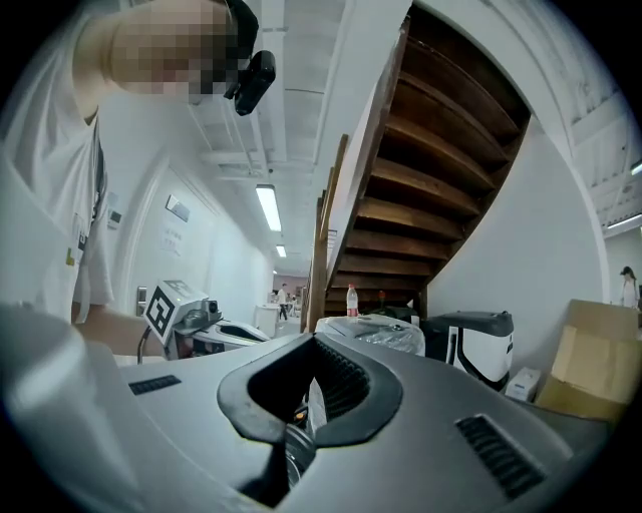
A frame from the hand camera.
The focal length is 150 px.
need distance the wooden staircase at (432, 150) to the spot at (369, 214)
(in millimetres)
approximately 586 millimeters
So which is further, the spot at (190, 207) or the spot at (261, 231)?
the spot at (261, 231)
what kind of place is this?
an indoor workspace with white walls
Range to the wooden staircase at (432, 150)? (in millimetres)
approximately 680 millimeters
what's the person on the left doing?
leaning over the device, task unclear
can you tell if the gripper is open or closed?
it's hard to tell, since no clear pair of fingers or jaws is visible.
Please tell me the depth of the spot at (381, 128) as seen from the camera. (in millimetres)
approximately 594 millimeters
